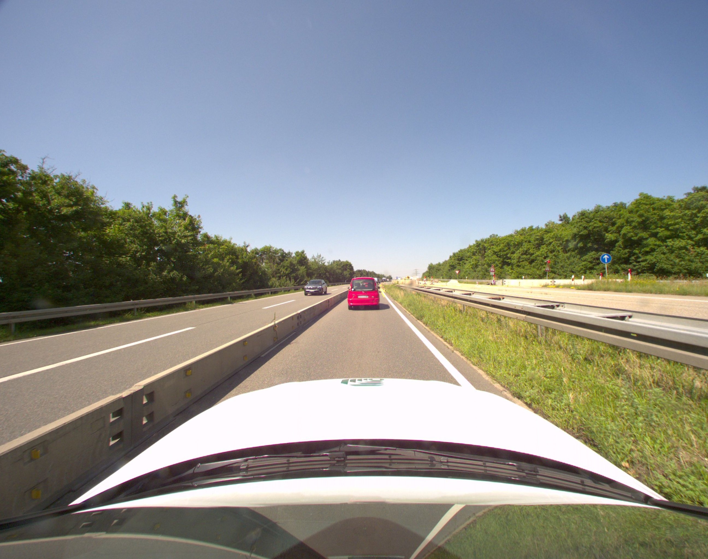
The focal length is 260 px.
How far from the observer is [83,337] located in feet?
25.3

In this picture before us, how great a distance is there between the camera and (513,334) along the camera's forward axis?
16.9 feet

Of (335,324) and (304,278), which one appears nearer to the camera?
(335,324)

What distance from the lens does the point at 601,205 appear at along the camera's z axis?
112 ft

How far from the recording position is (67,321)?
410 inches

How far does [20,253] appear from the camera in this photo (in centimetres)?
988

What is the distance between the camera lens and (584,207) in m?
33.9

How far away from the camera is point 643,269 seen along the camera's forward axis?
28.9 meters

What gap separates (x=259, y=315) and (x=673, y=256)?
37672 mm

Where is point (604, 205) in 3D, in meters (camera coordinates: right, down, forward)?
(31.61, -9.15, 34.12)

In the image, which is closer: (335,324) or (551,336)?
(551,336)

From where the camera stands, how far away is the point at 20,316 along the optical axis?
790 cm

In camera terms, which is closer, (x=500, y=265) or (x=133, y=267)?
(x=133, y=267)

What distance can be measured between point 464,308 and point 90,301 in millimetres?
14881

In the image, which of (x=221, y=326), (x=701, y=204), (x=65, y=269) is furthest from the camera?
(x=701, y=204)

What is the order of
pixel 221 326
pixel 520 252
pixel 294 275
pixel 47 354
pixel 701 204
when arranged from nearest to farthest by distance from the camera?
pixel 47 354, pixel 221 326, pixel 701 204, pixel 294 275, pixel 520 252

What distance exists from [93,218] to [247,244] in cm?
2124

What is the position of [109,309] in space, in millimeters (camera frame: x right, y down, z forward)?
(-9910, 1247, 10535)

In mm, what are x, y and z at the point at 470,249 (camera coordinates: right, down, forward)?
(33150, -8302, 78656)

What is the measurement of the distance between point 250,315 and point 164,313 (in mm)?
4751

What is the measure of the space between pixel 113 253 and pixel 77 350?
11647 millimetres

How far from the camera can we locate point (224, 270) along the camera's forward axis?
74.1 feet

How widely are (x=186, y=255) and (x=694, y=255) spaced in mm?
43629
